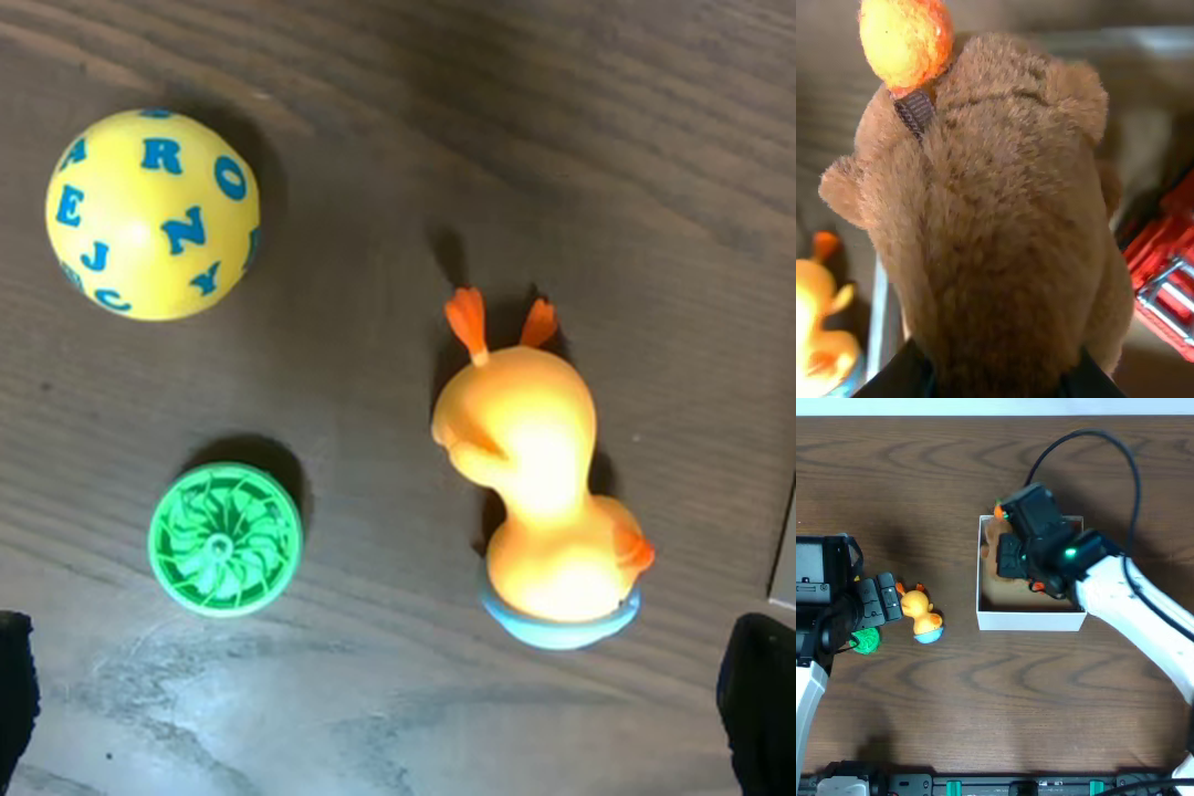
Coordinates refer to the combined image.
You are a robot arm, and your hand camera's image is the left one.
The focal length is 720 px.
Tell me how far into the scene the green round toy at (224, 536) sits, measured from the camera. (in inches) The camera is 9.3 in from the green round toy at (224, 536).
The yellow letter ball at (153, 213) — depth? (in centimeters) Looks like 20.0 cm.
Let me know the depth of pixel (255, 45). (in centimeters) Pixel (255, 45) sits about 26.9 cm away.
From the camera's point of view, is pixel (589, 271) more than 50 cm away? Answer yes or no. no
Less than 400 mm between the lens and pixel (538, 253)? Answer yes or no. yes
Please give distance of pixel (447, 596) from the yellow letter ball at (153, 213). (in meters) ~0.170 m
